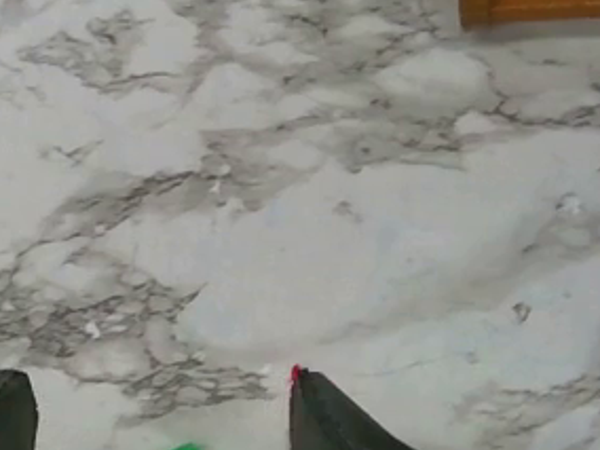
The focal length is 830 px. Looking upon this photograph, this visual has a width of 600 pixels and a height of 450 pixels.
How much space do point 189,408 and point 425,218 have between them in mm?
128

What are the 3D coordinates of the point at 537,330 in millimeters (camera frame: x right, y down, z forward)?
(89, 41, 326)

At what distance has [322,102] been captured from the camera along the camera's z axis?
0.370m

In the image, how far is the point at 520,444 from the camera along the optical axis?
0.318 meters

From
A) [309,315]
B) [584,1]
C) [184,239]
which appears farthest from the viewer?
[184,239]

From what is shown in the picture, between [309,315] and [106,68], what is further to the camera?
[106,68]

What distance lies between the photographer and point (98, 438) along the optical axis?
362 mm

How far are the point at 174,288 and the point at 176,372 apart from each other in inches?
1.49

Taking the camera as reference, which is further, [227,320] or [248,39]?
[248,39]

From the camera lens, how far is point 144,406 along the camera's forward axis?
1.179ft

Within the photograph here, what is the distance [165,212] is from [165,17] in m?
0.096

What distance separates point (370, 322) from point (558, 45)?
13.3 cm

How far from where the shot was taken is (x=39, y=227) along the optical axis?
15.52 inches

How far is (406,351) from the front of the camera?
336 mm

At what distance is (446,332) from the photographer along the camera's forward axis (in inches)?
13.17

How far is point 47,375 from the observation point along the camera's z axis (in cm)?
37.5

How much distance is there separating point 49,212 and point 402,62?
0.178m

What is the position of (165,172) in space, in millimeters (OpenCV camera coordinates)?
(-63, -24, 382)

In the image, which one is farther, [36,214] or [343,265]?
[36,214]

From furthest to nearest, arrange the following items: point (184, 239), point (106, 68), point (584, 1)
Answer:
point (106, 68) → point (184, 239) → point (584, 1)

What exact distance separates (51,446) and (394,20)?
24.4 cm

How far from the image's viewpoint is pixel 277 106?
0.375 metres

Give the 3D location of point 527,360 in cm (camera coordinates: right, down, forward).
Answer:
(8.5, 5.2, 32.5)
